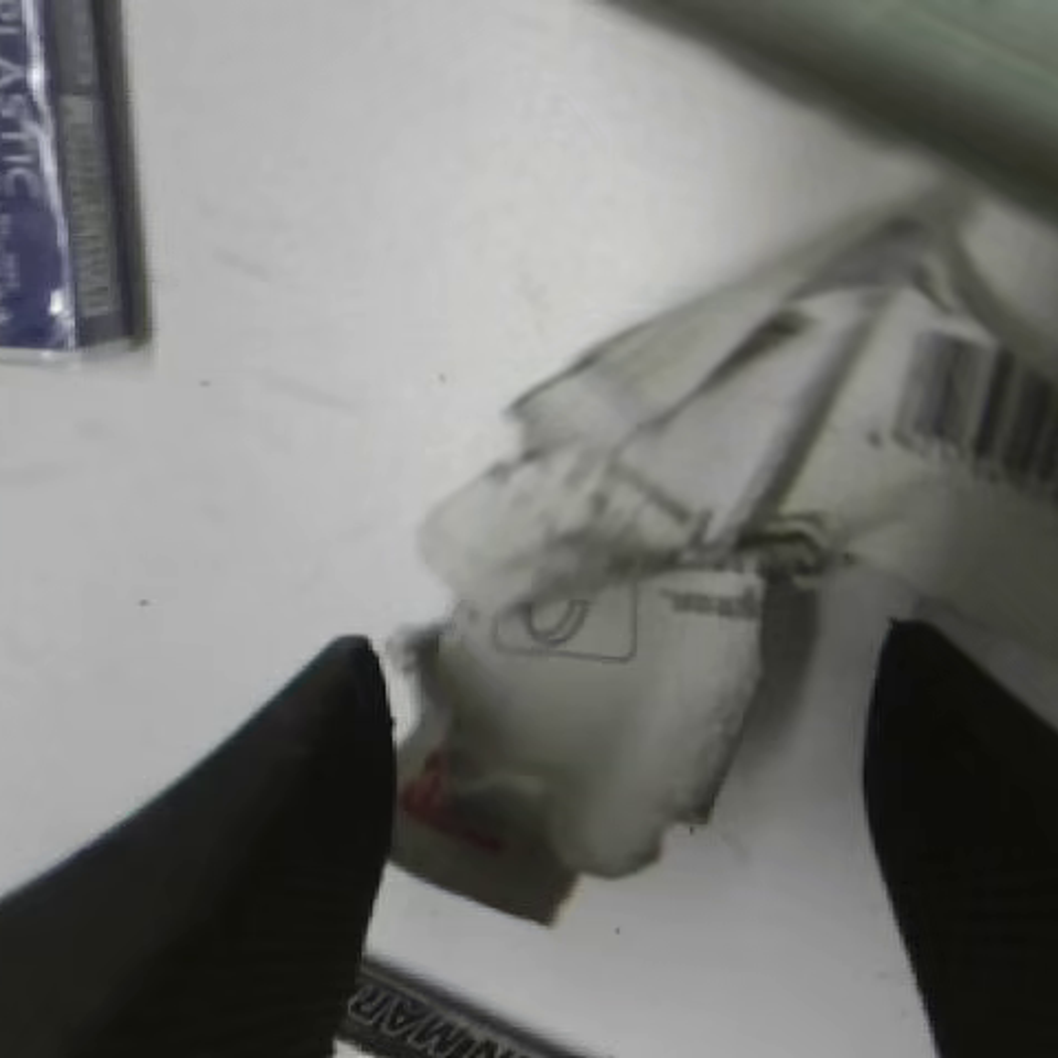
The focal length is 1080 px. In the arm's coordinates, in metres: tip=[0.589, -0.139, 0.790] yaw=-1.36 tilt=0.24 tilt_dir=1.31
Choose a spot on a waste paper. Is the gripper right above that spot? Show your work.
Waste paper: at (638, 596)
Spot straight below the gripper: (644, 681)
Offset right in the image ≈ -0.001 m
Offset up in the image ≈ 0.011 m
Image right, in the arm's axes = (cos(yaw), sin(yaw)) = (cos(-1.36), sin(-1.36)) = (0.209, -0.978)
Image up, in the arm's axes = (-sin(yaw), cos(yaw)) = (0.978, 0.209)
Move = offset right × image right + offset up × image up = -0.001 × (0.209, -0.978) + 0.011 × (0.978, 0.209) = (0.011, 0.003) m
Goal = tip + move = (0.589, -0.139) + (0.011, 0.003) = (0.600, -0.136) m
Distance to move = √(0.011² + 0.003²) = 0.011 m
Lined up (within 0.02 m)? 0.011 < 0.02, so yes
